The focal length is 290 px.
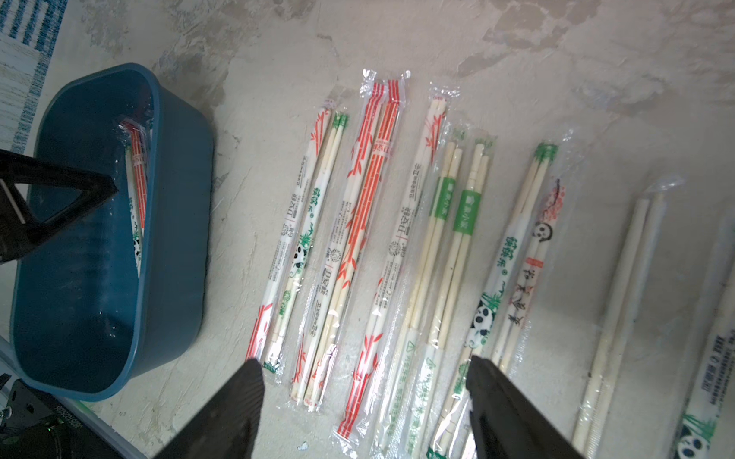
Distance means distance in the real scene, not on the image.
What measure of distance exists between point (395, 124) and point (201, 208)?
18.5 centimetres

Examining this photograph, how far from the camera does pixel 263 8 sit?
0.281 meters

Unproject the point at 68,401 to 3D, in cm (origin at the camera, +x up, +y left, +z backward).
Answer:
(-17.3, 32.2, -31.8)

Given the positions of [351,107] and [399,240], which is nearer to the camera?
[399,240]

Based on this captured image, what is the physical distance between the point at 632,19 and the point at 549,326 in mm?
187

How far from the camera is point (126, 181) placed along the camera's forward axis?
31.5 cm

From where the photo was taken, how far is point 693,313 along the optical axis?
0.159m

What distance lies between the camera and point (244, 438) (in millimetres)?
85

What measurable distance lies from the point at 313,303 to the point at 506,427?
6.83 inches

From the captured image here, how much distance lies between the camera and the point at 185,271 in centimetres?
24.3

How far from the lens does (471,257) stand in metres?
0.199

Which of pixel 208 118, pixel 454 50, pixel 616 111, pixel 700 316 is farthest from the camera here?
pixel 208 118

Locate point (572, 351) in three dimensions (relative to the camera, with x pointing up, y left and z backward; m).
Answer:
(-0.067, -0.121, -0.175)

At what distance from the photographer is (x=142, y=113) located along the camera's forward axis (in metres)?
0.287

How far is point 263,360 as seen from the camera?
24.1cm

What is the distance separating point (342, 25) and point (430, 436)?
30.7cm

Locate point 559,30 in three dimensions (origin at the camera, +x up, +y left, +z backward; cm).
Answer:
(12.5, -13.0, -19.2)

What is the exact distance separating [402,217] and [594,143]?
0.419ft

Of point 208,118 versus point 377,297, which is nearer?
point 377,297

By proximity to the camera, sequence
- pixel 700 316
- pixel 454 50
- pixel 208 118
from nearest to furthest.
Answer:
pixel 700 316, pixel 454 50, pixel 208 118

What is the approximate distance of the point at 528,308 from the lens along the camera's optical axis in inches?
7.22

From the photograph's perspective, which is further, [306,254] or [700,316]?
[306,254]

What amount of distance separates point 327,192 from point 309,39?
0.136 metres
